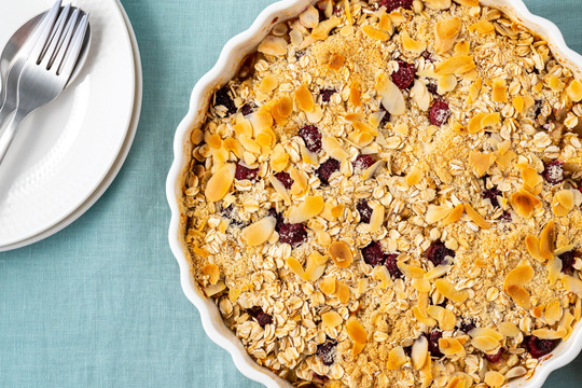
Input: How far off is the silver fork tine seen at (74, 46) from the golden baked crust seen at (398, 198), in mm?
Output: Approximately 233 millimeters.
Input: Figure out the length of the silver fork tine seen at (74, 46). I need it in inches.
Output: It's about 1.7 inches long.
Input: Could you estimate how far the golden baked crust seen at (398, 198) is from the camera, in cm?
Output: Around 51.3 centimeters.
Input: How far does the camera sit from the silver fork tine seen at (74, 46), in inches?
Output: The depth is 21.9 inches.
